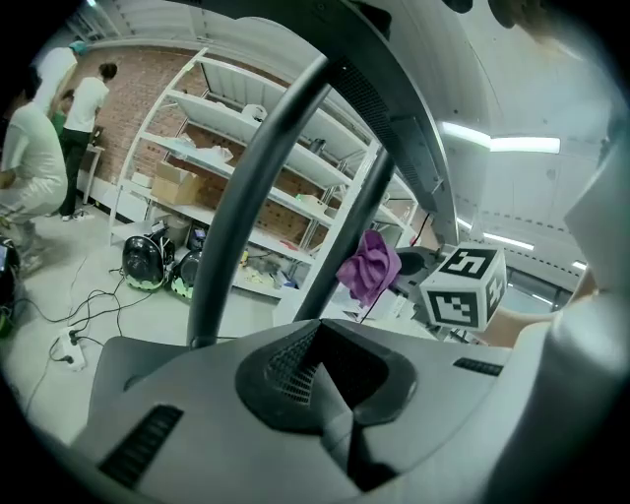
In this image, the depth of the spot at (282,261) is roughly 6.4 feet.
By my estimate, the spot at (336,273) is 0.9 feet from the camera.
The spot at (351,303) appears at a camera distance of 6.0 feet.
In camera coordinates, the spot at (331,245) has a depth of 4.7 feet.
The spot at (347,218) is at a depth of 1.0 feet.
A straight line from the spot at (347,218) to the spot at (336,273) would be 0.4 feet long.
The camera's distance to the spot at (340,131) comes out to 4.0 feet.
